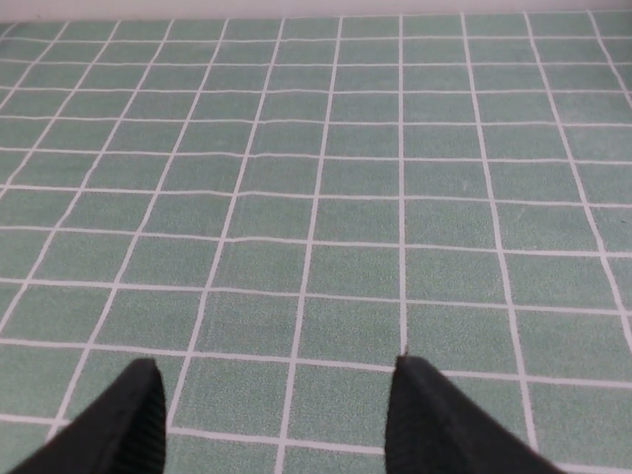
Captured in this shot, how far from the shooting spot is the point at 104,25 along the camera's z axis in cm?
54.6

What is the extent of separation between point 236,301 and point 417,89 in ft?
0.730

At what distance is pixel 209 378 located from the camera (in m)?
0.276

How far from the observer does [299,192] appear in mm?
373

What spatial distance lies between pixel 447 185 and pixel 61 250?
0.214m

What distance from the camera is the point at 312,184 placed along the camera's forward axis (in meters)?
0.378

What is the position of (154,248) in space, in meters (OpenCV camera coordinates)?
(-0.085, 0.006, 0.339)

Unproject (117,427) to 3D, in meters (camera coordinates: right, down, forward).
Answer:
(-0.027, 0.026, 0.087)

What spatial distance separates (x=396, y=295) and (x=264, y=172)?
12.2 centimetres

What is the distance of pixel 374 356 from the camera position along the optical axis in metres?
0.285

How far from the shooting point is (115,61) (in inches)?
19.63

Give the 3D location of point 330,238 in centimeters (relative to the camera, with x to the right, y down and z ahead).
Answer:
(0.7, 0.1, 34.3)

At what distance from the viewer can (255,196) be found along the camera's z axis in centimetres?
37.0

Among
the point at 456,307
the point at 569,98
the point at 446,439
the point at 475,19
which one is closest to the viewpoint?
the point at 446,439

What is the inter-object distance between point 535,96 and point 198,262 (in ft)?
0.827

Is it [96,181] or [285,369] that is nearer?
[285,369]

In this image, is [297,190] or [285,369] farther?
[297,190]

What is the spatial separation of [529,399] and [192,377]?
137mm

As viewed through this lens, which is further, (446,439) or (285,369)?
(285,369)

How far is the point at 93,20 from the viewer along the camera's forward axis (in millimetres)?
562

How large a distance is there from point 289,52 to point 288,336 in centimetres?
27.9

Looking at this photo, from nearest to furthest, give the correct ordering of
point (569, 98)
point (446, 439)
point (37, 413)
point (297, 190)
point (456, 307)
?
point (446, 439), point (37, 413), point (456, 307), point (297, 190), point (569, 98)

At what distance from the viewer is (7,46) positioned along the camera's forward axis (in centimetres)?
51.8
